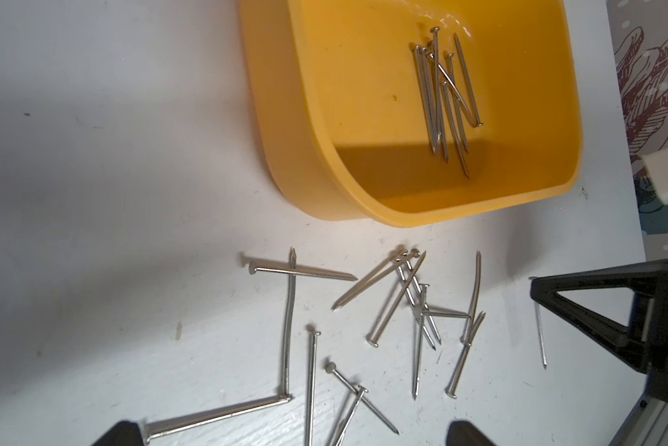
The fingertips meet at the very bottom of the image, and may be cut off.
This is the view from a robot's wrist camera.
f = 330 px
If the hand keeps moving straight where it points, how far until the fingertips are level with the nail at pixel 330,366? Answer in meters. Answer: Approximately 0.078m.
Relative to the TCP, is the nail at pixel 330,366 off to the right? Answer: Yep.
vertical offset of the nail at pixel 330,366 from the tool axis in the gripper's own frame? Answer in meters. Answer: Down by 0.054m.
